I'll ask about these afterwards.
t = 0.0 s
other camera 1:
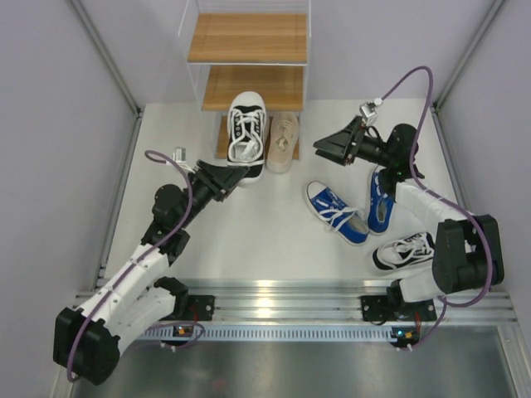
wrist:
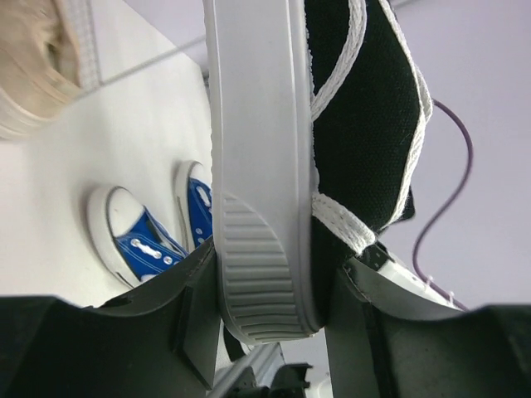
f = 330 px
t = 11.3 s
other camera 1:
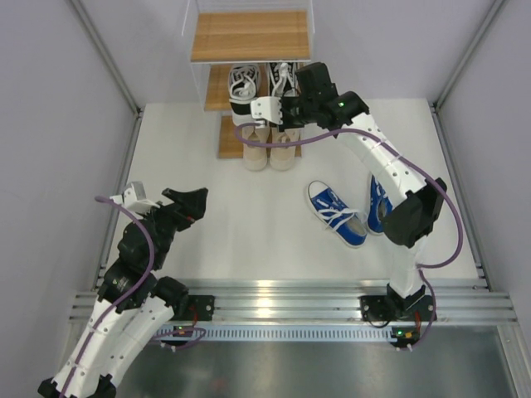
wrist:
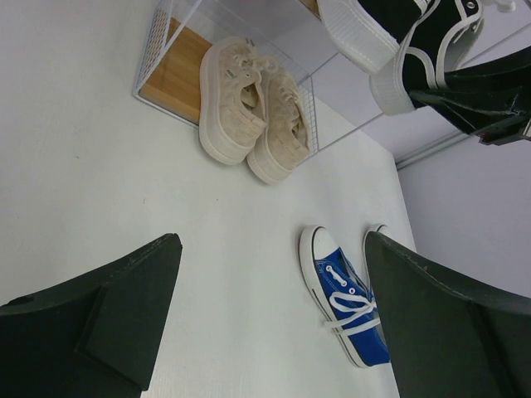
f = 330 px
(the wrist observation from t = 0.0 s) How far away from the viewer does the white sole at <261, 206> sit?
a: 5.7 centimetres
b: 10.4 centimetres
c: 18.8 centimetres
b
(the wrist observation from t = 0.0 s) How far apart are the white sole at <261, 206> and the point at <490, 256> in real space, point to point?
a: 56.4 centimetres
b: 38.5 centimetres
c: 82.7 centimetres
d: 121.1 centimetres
c
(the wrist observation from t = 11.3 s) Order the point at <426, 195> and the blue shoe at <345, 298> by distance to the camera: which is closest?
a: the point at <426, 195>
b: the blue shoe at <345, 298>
b
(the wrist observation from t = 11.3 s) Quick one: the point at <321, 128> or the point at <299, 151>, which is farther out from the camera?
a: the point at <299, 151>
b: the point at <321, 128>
b
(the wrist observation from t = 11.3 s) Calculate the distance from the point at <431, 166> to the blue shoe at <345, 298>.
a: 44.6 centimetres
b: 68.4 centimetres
b
